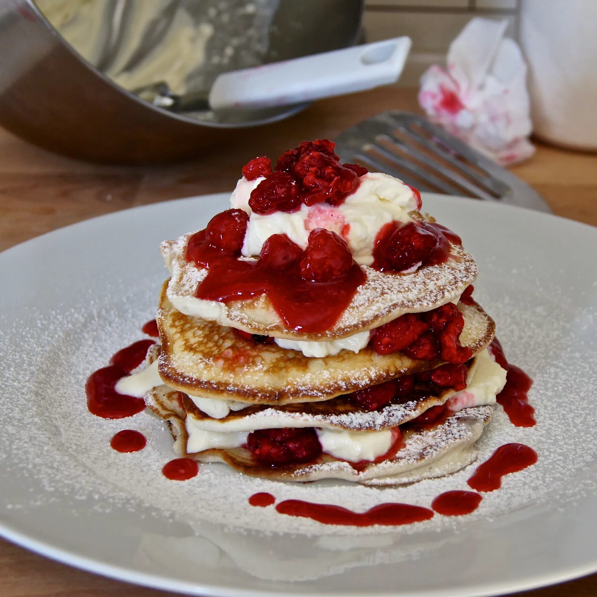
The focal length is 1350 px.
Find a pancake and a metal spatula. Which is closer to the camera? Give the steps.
Pancake: pixel (390, 471), depth ≈ 42.7 cm
Metal spatula: pixel (432, 160), depth ≈ 60.7 cm
Comparison: 42.7 < 60.7
Answer: pancake
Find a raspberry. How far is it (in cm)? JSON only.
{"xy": [284, 445], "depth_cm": 43.1}
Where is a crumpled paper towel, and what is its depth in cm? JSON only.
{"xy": [482, 93], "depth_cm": 66.8}
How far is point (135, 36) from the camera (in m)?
0.644
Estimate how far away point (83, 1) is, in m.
0.617
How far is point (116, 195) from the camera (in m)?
0.617
